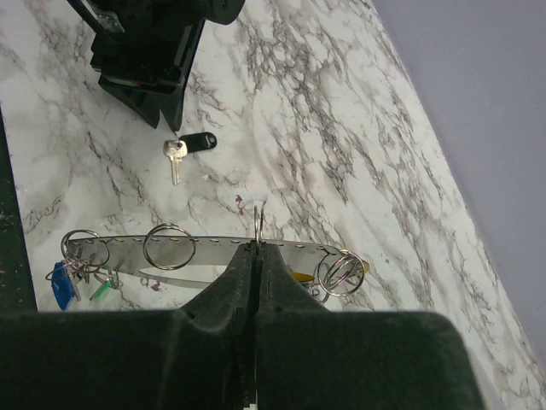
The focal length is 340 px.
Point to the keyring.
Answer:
(194, 245)

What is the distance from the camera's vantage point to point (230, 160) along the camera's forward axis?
1.344 ft

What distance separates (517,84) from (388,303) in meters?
0.454

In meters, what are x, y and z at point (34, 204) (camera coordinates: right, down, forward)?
(-0.211, -0.002, 0.289)

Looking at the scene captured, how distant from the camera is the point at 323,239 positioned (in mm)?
443

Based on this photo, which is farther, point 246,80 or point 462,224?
point 462,224

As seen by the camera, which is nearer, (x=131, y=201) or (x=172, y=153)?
(x=131, y=201)

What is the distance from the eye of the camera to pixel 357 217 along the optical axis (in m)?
0.491

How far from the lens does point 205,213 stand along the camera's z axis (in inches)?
14.51

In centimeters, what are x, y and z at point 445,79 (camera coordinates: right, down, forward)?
(34.7, -26.0, 67.5)

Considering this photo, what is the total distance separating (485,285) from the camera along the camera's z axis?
60.5 cm

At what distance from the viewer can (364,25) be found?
70.2 centimetres

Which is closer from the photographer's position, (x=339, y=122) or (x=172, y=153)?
(x=172, y=153)

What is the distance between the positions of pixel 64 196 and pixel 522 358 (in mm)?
746

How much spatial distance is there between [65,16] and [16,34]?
5.6 cm

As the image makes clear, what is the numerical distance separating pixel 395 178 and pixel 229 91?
31.3 cm

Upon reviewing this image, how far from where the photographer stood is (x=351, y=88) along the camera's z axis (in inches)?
23.35

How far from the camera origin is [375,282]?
46.5 cm
